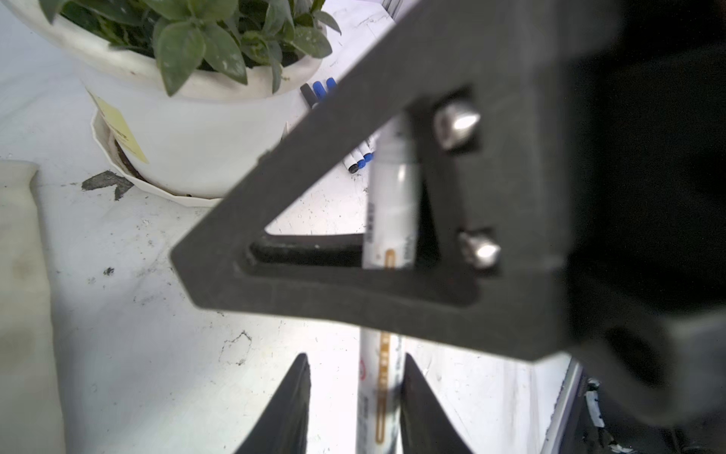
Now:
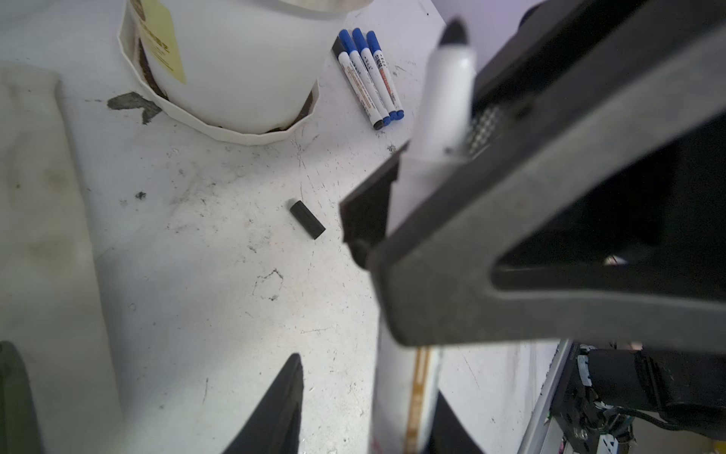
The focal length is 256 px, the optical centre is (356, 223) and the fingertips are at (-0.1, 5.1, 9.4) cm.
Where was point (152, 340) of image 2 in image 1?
[111, 422]
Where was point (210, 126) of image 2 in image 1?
[176, 196]
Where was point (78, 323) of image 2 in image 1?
[31, 416]
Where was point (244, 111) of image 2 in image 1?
[206, 180]
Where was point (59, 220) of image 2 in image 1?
[21, 310]
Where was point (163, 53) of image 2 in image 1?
[125, 141]
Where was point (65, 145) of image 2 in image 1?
[35, 233]
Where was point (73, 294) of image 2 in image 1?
[29, 387]
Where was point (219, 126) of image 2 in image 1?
[186, 194]
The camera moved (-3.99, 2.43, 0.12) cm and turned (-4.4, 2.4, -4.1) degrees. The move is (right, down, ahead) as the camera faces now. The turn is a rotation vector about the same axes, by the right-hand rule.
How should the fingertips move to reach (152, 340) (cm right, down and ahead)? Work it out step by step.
Match in image 1: (111, 422)
Lens distortion: small
With the camera's turn undone = (111, 422) rotated by (4.4, -2.4, 4.1) degrees = (90, 382)
Shift in x = 90 − 152 = -62 px
Pixels from centre = 90 − 356 = -266 px
Depth = (focal length × move right − pixels from centre × move ahead) ÷ shift = (256 × (-3.99) − (-266) × 0.12) ÷ (-62) = (-1021.44 − (-31.92)) ÷ (-62) = -989.52 ÷ (-62) = 16.0 cm
Right of the camera ≈ -12.8 cm
Down from the camera ≈ 6.8 cm
Offset = (right, down, depth) − fingertips = (-12.8, 6.8, 16.0) − (-0.1, 5.1, 9.4) = (-12.7, 1.7, 6.6) cm
Between the fingers? no
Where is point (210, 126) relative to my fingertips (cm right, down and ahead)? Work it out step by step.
Match in image 1: (176, 196)
Lens distortion: small
With the camera's turn undone = (176, 196) rotated by (4.4, -2.4, 4.1) degrees = (160, 161)
Shift in x = 160 − 210 = -50 px
Pixels from centre = 160 − 356 = -196 px
Depth = (focal length × move right − pixels from centre × move ahead) ÷ shift = (256 × (-3.99) − (-196) × 0.12) ÷ (-50) = (-1021.44 − (-23.52)) ÷ (-50) = -997.92 ÷ (-50) = 20.0 cm
Right of the camera ≈ -11.5 cm
Down from the camera ≈ -7.0 cm
Offset = (right, down, depth) − fingertips = (-11.5, -7.0, 20.0) − (-0.1, 5.1, 9.4) = (-11.4, -12.1, 10.6) cm
Between the fingers? no
